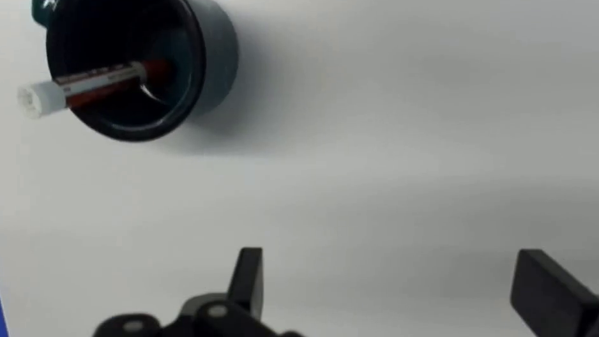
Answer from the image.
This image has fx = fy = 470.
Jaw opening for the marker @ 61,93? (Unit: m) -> Looks like 0.018 meters.
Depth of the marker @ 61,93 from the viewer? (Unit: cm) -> Roughly 26.8 centimeters.
